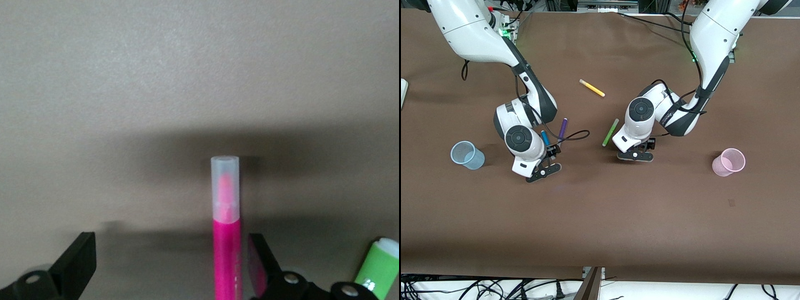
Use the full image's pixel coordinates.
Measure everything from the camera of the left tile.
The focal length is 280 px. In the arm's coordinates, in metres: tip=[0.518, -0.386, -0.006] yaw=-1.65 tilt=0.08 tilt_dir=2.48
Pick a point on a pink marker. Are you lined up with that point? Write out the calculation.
Pink marker: pixel (227, 236)
Where the gripper would land: (172, 240)
Error right in the picture ≈ 0.031 m
Error up in the picture ≈ 0.009 m
Picture right, in the arm's axes = (cos(yaw), sin(yaw)) = (cos(-1.65), sin(-1.65)) = (-0.079, -0.997)
Picture up, in the arm's axes = (-sin(yaw), cos(yaw)) = (0.997, -0.079)
Move = error right × picture right + error up × picture up = 0.031 × (-0.079, -0.997) + 0.009 × (0.997, -0.079) = (0.007, -0.032) m
New position = tip + move = (0.518, -0.386) + (0.007, -0.032) = (0.525, -0.418) m
Distance to move = √(0.007² + (-0.032)²) = 0.033 m
Lined up (within 0.02 m)? 0.033 ≥ 0.02, so no
